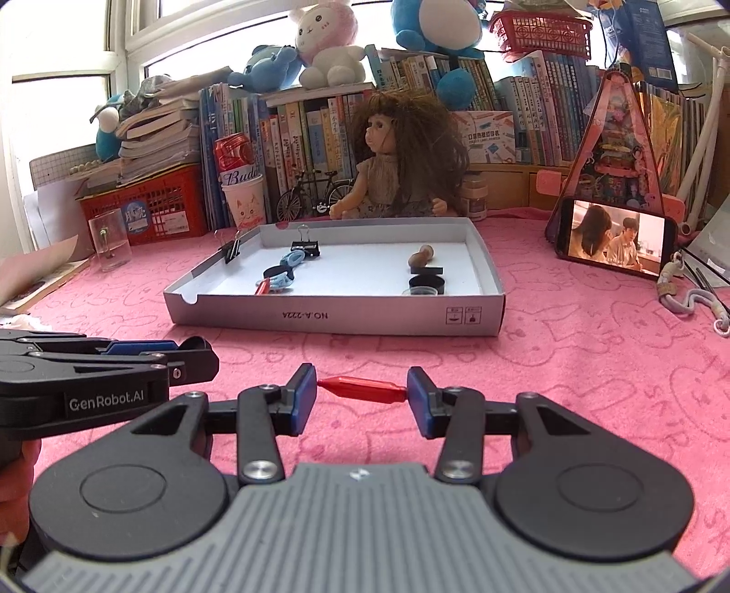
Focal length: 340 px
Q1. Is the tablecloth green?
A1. No, the tablecloth is pink.

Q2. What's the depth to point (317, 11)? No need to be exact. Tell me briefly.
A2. The range from the camera to point (317, 11) is 0.54 meters.

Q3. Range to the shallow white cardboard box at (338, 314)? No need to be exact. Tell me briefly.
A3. From the lens, the shallow white cardboard box at (338, 314) is about 0.26 meters away.

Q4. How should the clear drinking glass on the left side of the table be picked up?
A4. Grip it gently around its sides and keep it upright, since it could break if squeezed or dropped.

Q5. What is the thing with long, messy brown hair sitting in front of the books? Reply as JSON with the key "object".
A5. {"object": "doll"}

